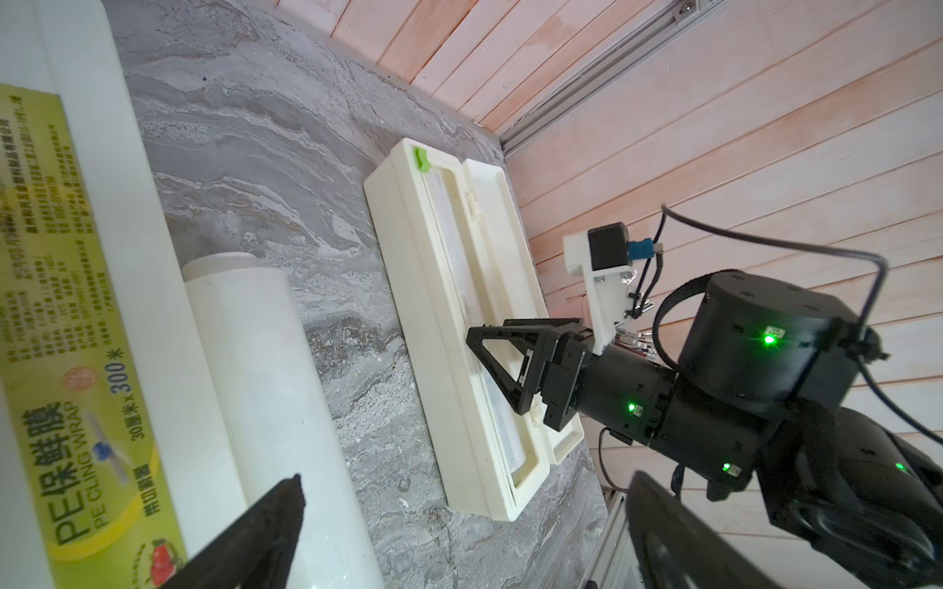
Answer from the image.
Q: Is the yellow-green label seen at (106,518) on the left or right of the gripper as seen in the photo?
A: Left
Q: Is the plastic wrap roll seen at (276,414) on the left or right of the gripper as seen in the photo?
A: Left
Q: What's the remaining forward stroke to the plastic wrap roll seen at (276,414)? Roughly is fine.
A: Around 7 centimetres
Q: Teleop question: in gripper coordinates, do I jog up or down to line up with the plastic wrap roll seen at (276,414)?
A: Down
